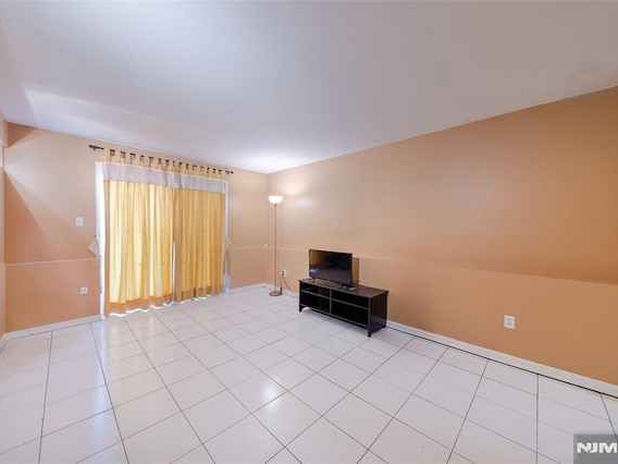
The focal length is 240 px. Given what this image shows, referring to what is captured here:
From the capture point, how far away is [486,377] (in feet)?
7.56

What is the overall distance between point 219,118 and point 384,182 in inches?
89.8

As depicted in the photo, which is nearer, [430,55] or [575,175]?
[430,55]

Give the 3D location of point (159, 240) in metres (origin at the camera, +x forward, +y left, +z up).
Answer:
(3.72, 2.41, -0.13)

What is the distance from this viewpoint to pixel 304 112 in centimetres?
249

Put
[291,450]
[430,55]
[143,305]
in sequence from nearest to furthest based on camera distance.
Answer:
1. [291,450]
2. [430,55]
3. [143,305]

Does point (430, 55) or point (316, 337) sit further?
point (316, 337)

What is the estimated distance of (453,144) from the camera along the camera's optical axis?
9.53 feet

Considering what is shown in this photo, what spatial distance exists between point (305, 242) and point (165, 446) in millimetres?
3401

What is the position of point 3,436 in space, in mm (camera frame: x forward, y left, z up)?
(1407, 1935, -1290)

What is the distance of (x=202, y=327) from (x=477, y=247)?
3.43m

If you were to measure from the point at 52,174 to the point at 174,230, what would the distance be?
1.60 m

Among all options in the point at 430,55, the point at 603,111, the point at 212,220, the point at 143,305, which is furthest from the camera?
the point at 212,220

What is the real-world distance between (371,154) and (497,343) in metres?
2.68

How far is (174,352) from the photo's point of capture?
2.48 metres

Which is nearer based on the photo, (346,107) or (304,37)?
(304,37)

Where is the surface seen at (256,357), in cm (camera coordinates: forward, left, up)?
(244, 55, -128)

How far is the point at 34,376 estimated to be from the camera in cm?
198

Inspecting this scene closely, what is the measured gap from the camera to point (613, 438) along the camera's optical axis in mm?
1708

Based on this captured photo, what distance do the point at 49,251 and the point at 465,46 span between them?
15.4 ft

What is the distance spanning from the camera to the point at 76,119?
2.55m

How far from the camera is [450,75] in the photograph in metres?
1.95

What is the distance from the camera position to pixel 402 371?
233cm
